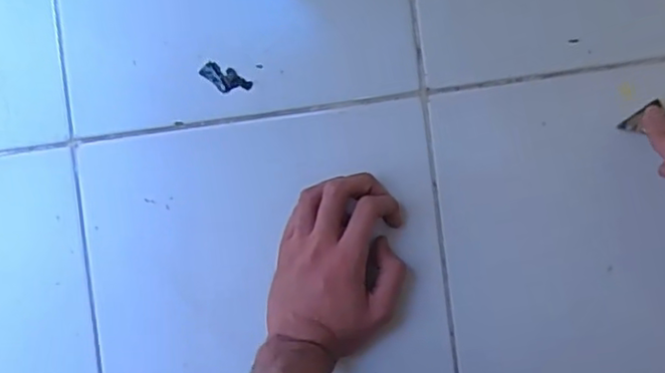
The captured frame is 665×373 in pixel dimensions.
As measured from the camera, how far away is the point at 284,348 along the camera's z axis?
459 millimetres

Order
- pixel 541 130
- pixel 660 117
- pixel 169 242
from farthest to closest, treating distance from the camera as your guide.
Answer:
pixel 169 242, pixel 541 130, pixel 660 117

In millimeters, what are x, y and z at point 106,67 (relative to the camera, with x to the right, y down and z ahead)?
(-190, -100, 541)

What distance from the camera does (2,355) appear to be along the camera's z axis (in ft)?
1.860

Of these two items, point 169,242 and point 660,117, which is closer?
point 660,117

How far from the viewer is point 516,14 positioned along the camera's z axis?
490 mm

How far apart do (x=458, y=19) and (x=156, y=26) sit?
24.8 cm

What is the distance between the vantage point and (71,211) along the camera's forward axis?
551 mm

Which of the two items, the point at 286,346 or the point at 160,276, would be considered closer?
the point at 286,346

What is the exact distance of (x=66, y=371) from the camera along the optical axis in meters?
0.546

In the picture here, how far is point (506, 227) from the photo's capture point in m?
0.499

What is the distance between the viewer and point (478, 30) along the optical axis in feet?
1.622

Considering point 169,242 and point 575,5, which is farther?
point 169,242

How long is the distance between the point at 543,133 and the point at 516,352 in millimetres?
171

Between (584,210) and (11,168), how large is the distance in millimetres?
471

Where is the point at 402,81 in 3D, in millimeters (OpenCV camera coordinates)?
(55, -82, 505)

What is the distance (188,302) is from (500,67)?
1.044 feet

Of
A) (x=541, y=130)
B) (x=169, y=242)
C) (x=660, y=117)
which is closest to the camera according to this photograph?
(x=660, y=117)

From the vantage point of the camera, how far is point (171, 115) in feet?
1.767

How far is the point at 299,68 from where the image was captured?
20.37 inches

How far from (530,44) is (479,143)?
0.275 feet

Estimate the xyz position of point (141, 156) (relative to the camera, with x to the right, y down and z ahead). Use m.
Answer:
(-0.160, -0.025, 0.539)

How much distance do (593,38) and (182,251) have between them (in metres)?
0.366
